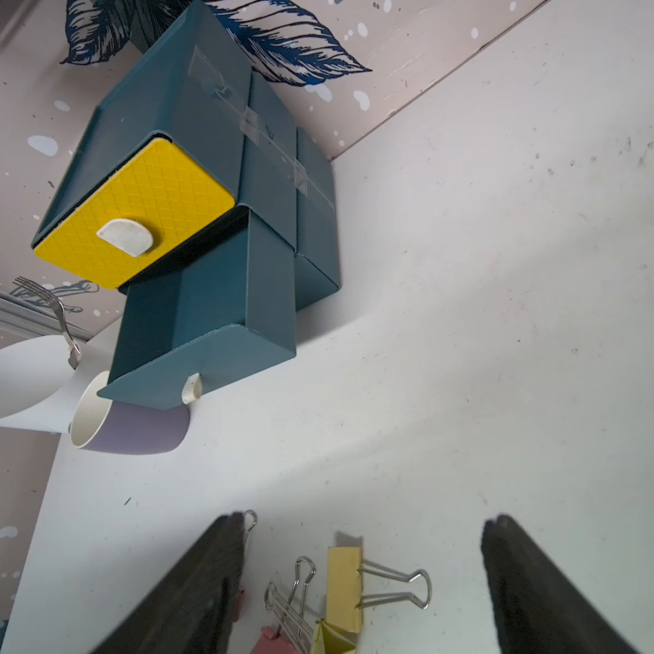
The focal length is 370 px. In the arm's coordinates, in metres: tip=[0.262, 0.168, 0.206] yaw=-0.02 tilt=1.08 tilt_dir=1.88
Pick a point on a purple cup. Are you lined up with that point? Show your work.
Purple cup: at (116, 428)
Where the gripper would land if lowered straight down: (518, 545)
Gap right in the image ≈ -0.376 m
Gap up in the image ≈ 0.102 m
Image right, in the arm's axes = (cos(yaw), sin(yaw)) = (cos(-0.02), sin(-0.02)) = (1.000, -0.020)
Image up, in the arm's axes = (-sin(yaw), cos(yaw)) = (0.020, 1.000)
Move = gap right · image right + gap up · image up = -0.376 · (1.000, -0.020) + 0.102 · (0.020, 1.000) = (-0.374, 0.110) m
New position = tip + move = (0.262, 0.168) + (-0.374, 0.110) = (-0.112, 0.278) m
Length of the move = √((-0.374)² + 0.110²) = 0.390 m
Lined up (within 0.02 m)? 0.390 ≥ 0.02, so no
